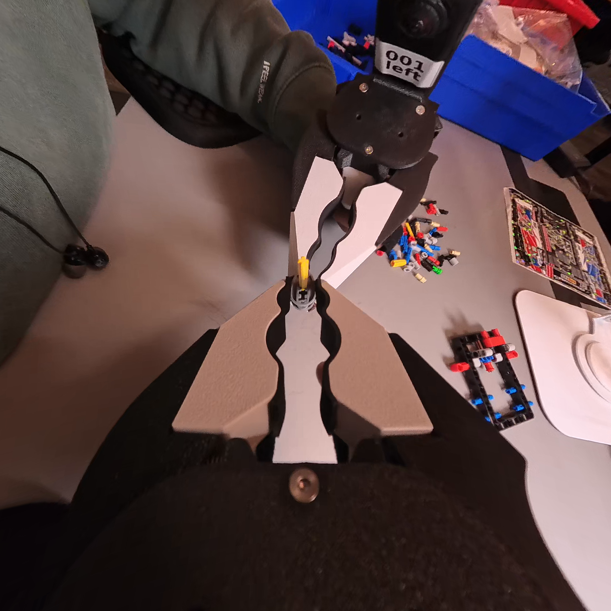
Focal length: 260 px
The blue bin at pixel (495, 92) is how far from the camera (meters)? Tell me briefly. I'd say 0.411 metres.
What's the camera depth reading for the printed sheet at pixel (558, 244) (meters)? Tell me briefly. Around 0.405 metres.
From the camera, how far is point (108, 54) (meters)? Tell me briefly. It's 0.266 metres away.
Could you tell me how far apart the white tray at pixel (568, 363) and the blue bin at pixel (495, 92) really are (meters)? Tell me briefly. Looks like 0.425 metres.
please estimate depth for the yellow axle at pixel (302, 269)
Report lengths in meters. Tell me briefly. Somewhere near 0.145 metres.
Would you say point (86, 74) or the white tray at pixel (568, 363) is farther from the camera? Tell me briefly. The white tray at pixel (568, 363).
Give me the depth of point (438, 62). Report lengths in meters. Tell me briefly. Its depth is about 0.137 metres.
please estimate depth for point (597, 347)
Report lengths in meters. Tell me briefly. The depth is 0.310 metres.
